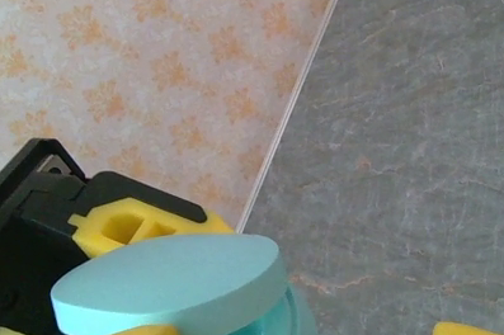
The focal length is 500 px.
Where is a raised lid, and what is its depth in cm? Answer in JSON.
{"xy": [169, 284], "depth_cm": 10.5}
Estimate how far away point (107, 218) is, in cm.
14.8
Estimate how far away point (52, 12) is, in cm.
58.9
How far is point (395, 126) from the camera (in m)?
0.55
